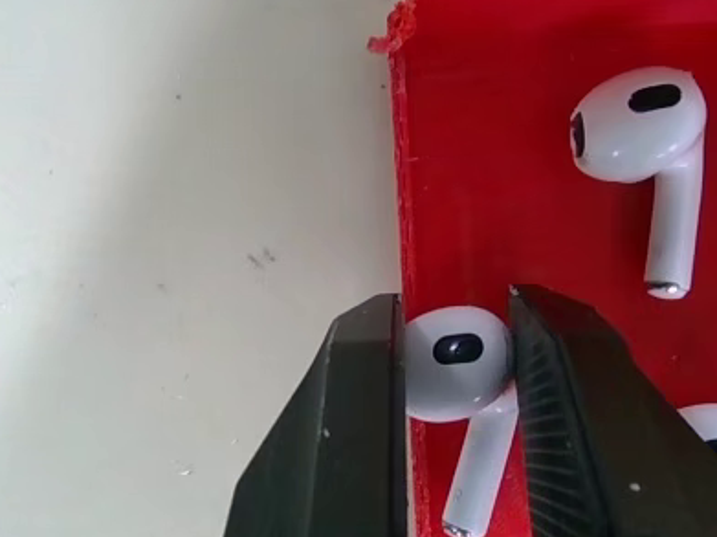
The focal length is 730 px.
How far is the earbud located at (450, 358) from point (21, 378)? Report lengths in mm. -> Just about 82 millimetres.
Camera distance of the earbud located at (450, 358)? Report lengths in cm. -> Looks like 9.6 centimetres.
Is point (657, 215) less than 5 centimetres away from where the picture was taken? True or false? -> false
